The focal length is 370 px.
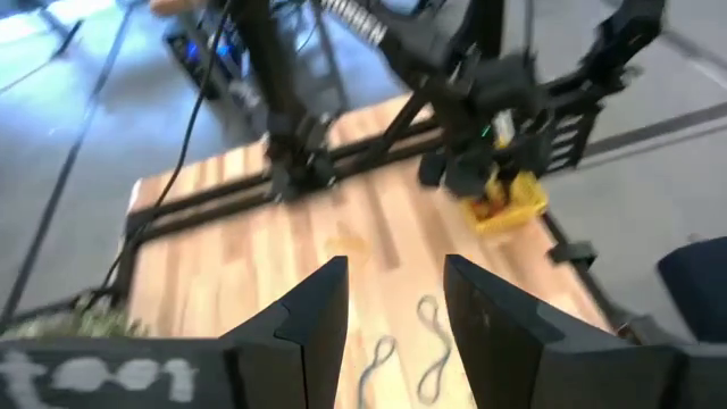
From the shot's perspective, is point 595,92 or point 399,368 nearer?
point 399,368

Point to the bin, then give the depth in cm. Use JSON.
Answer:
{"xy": [512, 205], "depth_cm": 56.2}

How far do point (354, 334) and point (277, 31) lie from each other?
43.9 centimetres

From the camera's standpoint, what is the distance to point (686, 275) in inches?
30.10

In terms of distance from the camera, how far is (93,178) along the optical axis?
2.43 meters

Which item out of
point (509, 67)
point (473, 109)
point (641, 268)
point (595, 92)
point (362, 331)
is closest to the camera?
point (509, 67)

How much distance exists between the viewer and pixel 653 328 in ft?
1.37

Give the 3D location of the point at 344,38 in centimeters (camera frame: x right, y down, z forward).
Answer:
(-15.5, -125.5, 270.3)

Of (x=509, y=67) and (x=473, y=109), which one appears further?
(x=473, y=109)

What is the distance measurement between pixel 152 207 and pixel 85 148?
2.53m

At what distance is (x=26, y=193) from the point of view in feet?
8.19

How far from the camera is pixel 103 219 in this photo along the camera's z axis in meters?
2.16

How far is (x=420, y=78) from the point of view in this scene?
432mm

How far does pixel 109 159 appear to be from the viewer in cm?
252.4

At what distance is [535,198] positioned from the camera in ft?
1.81

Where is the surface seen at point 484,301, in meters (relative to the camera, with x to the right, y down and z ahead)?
(0.025, 0.020, 0.077)

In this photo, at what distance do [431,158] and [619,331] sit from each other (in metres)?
0.34

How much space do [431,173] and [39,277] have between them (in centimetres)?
240.1
